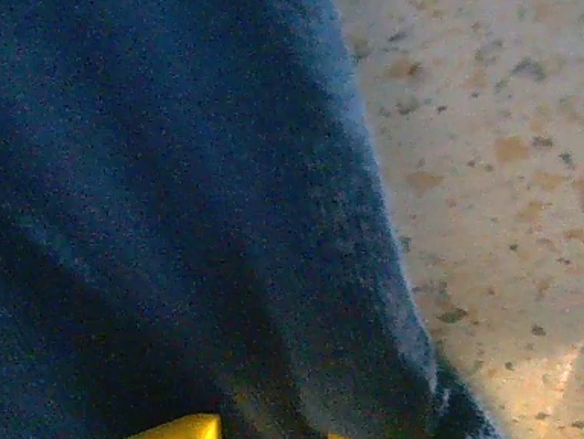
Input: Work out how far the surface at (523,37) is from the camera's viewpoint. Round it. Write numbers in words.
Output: Five centimetres.
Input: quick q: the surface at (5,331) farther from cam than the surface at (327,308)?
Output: Yes.
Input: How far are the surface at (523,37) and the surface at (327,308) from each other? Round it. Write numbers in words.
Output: Four centimetres.
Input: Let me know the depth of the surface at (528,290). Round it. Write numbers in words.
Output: Seven centimetres.
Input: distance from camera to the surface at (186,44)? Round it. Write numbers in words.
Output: Six centimetres.
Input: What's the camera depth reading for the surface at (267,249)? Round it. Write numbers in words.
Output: Seven centimetres.
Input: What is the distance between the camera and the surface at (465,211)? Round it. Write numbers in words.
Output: Six centimetres.
